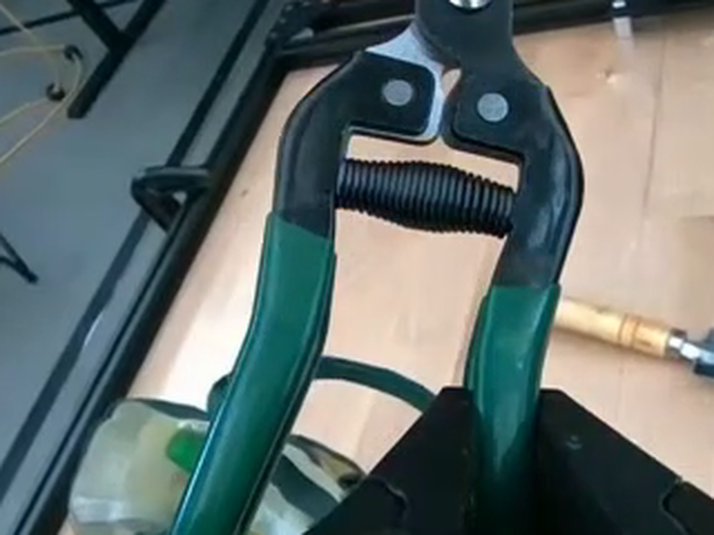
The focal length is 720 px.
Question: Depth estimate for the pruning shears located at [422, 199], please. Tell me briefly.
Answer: The camera sees the pruning shears located at [422, 199] at a depth of 11.0 centimeters.

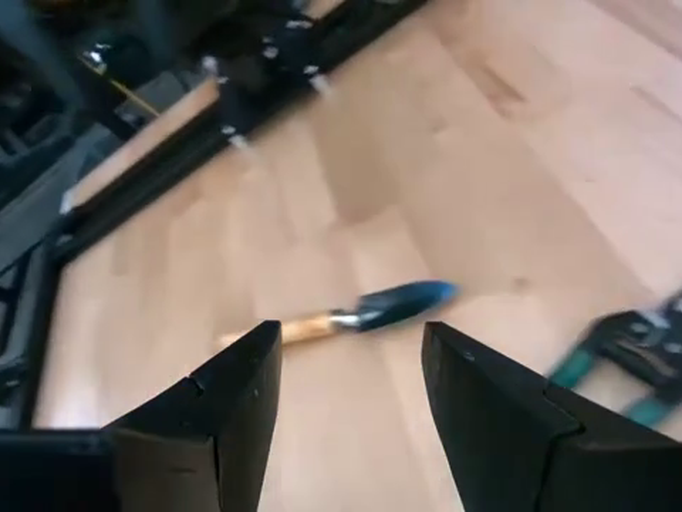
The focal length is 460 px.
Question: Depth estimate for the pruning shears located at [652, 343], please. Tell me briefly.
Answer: The camera sees the pruning shears located at [652, 343] at a depth of 22.2 centimeters.

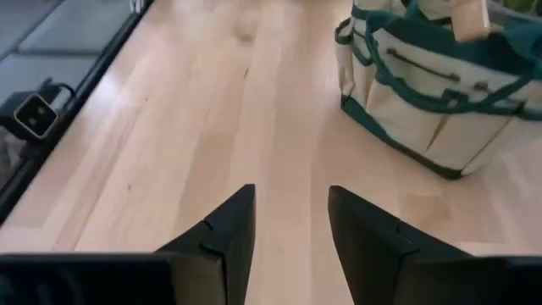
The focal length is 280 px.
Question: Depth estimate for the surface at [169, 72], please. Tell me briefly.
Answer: The camera sees the surface at [169, 72] at a depth of 42.8 centimeters.

